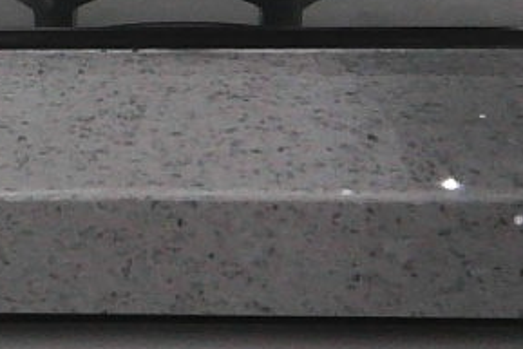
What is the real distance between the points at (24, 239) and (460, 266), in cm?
11.7
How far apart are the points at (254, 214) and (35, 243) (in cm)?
5.9
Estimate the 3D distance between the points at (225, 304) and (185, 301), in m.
0.01
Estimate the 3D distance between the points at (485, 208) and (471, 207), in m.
0.004
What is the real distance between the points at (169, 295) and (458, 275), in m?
0.08
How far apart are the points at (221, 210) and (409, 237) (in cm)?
5.1
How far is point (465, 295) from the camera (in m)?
0.24
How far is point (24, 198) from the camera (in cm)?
23.4
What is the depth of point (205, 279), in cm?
24.3
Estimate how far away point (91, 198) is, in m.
0.23
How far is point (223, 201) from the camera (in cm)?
23.4
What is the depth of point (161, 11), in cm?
86.6
